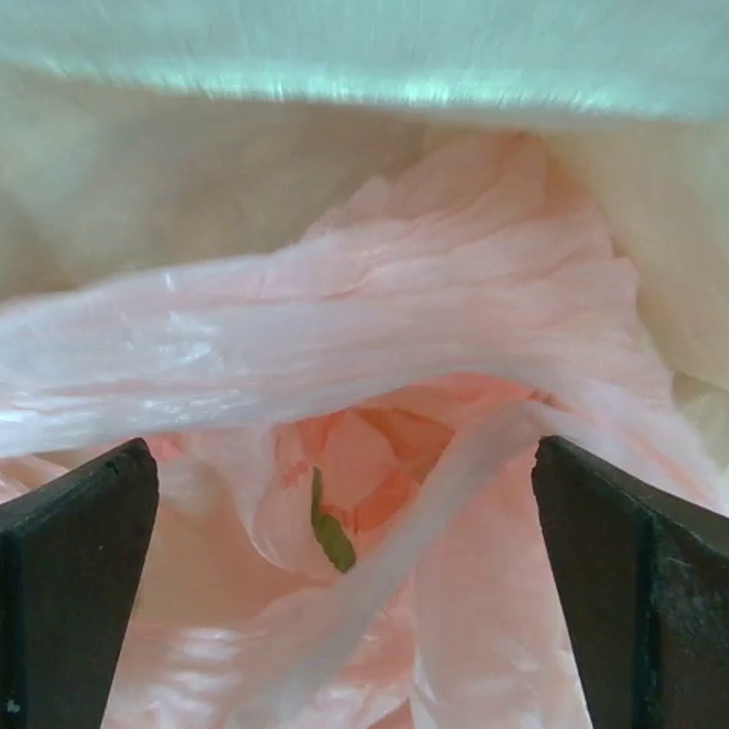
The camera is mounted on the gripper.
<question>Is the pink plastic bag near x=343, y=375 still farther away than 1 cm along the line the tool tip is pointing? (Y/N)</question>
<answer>Y</answer>
